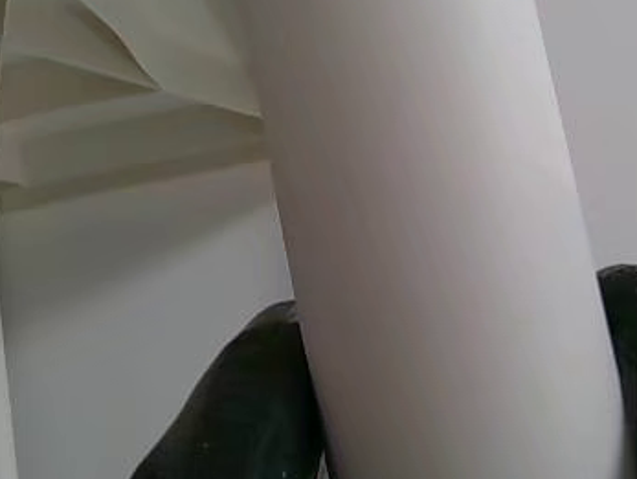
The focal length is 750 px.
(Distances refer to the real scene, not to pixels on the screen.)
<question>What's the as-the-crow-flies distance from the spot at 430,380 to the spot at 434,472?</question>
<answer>about 0.8cm</answer>
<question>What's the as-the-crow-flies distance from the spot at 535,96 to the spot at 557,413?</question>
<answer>about 3.0cm</answer>
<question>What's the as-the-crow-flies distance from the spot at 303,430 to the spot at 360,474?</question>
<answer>about 0.7cm</answer>
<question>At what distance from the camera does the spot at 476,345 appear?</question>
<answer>about 6.4cm</answer>
